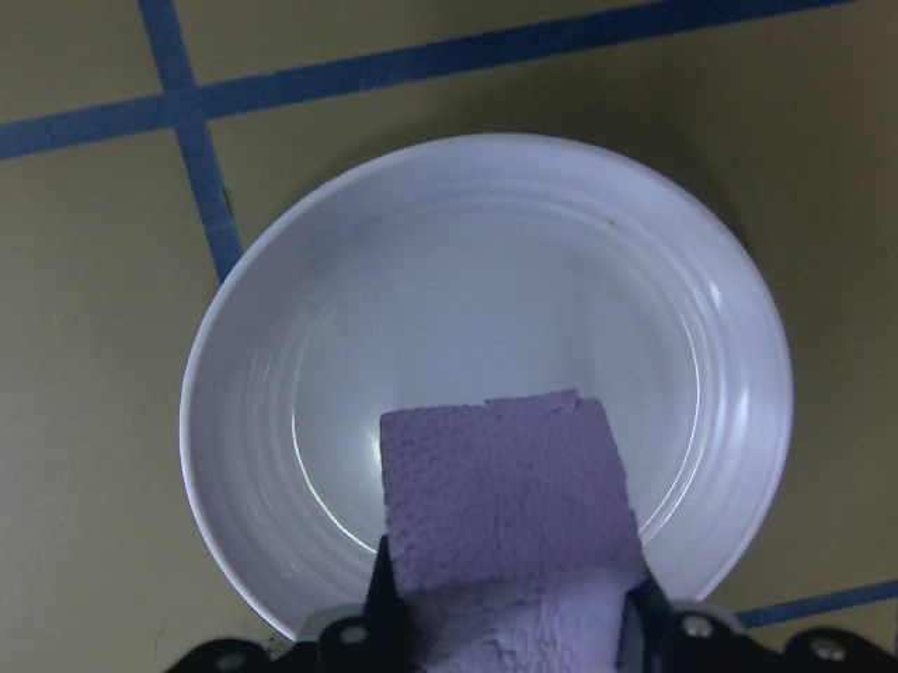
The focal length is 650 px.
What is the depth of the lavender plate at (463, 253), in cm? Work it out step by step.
Physical size: about 19.3 cm
Edge pixels: (179, 404), (787, 349)
Size in the image = sqrt((787 - 179)^2 + (404 - 349)^2) = 610 px
Distance = focal length * physical size / size in the image = 650 * 19.3 / 610 = 20.6 cm
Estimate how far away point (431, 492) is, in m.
0.140
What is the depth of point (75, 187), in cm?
20.2
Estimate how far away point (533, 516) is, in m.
0.133
